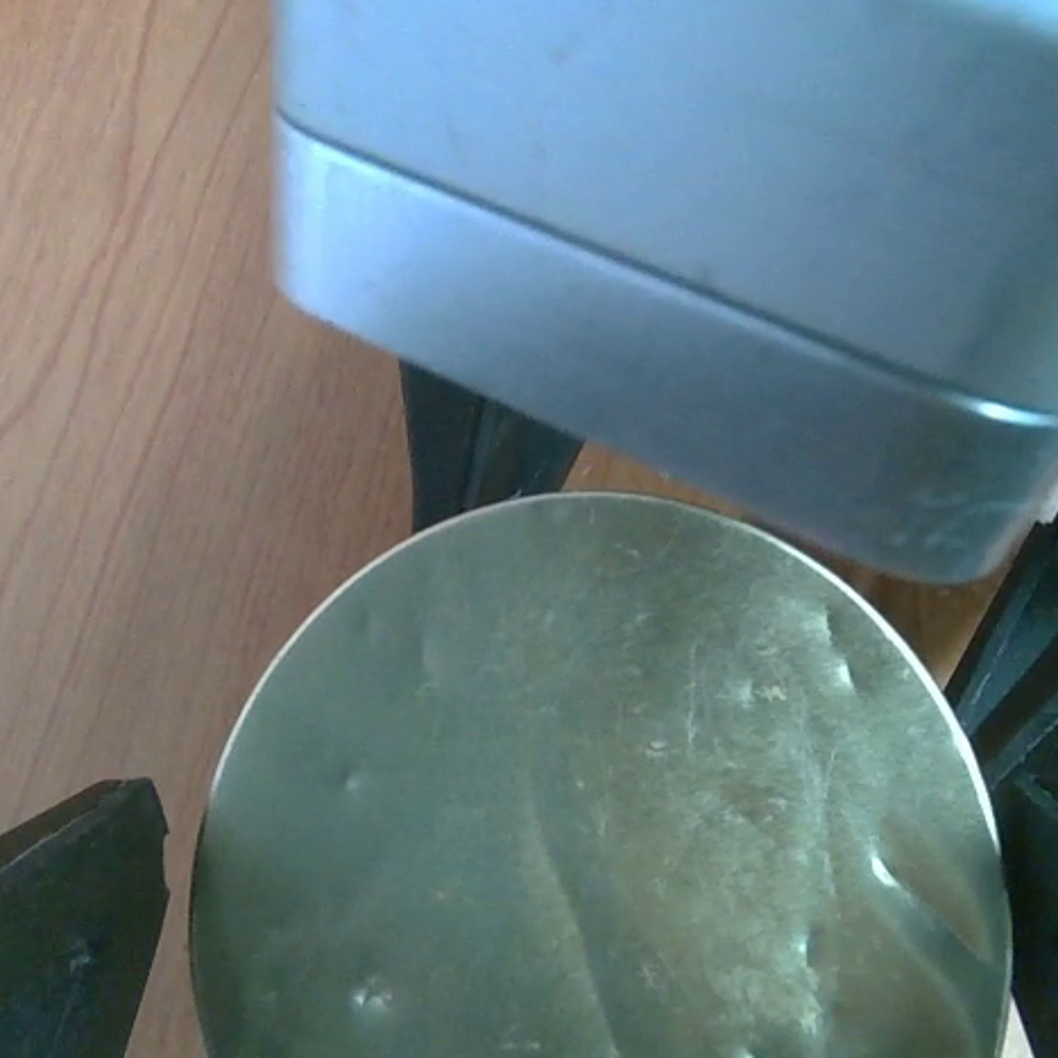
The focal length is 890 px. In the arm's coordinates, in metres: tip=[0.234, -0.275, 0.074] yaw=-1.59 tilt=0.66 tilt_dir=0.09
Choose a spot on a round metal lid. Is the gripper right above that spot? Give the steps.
Round metal lid: pixel (594, 780)
Going straight down, the gripper lands at: (575, 838)
Gap right in the picture: about 0.003 m
Gap up in the picture: about 0.006 m
Picture right, in the arm's axes = (cos(yaw), sin(yaw)) = (cos(-1.59), sin(-1.59)) = (-0.019, -1.000)
Picture up, in the arm's axes = (-sin(yaw), cos(yaw)) = (1.000, -0.019)
Move = gap right * picture right + gap up * picture up = 0.003 * (-0.019, -1.000) + 0.006 * (1.000, -0.019) = (0.006, -0.003) m
New position = tip + move = (0.234, -0.275) + (0.006, -0.003) = (0.240, -0.278) m
Length of the move = sqrt(0.006^2 + (-0.003)^2) = 0.007 m
Lined up (within 0.02 m)? 0.007 < 0.02, so yes
